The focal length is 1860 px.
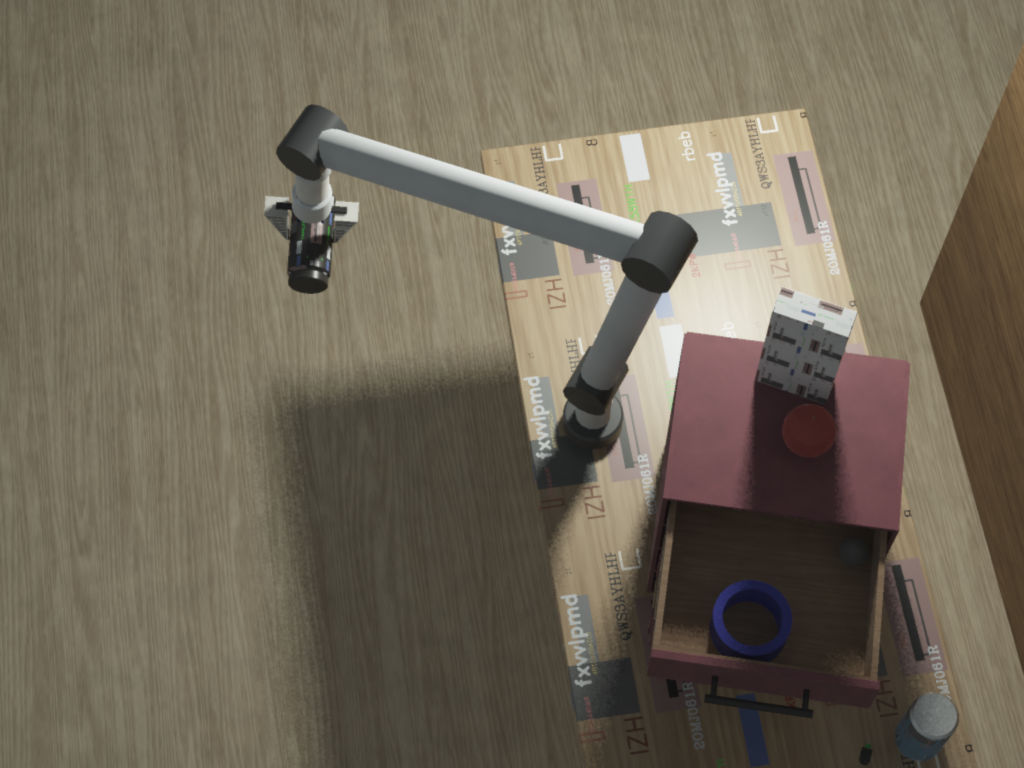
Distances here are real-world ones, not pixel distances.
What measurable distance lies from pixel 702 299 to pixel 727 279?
0.054 metres

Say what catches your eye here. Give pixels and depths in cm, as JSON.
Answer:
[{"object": "box", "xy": [804, 345], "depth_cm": 232.8}]

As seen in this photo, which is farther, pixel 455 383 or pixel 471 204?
pixel 455 383

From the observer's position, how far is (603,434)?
2782 millimetres

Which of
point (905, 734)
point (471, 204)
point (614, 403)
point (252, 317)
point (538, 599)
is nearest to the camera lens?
point (471, 204)

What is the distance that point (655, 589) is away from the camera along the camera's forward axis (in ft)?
8.658

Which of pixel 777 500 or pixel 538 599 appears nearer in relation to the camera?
pixel 777 500

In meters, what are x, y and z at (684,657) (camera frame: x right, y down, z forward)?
(0.213, 0.338, 2.301)

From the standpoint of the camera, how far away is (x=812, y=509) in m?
2.378

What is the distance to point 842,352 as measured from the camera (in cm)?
230.6

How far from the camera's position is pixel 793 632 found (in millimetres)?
2395

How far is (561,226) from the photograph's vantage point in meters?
2.323

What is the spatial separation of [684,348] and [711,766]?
59.5cm

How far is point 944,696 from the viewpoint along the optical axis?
2.514 meters

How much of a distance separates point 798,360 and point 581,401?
419 millimetres

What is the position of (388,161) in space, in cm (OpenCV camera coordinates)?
(-16.1, -29.0, 242.6)

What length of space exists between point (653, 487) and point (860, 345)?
40.6 centimetres

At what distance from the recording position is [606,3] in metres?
4.155
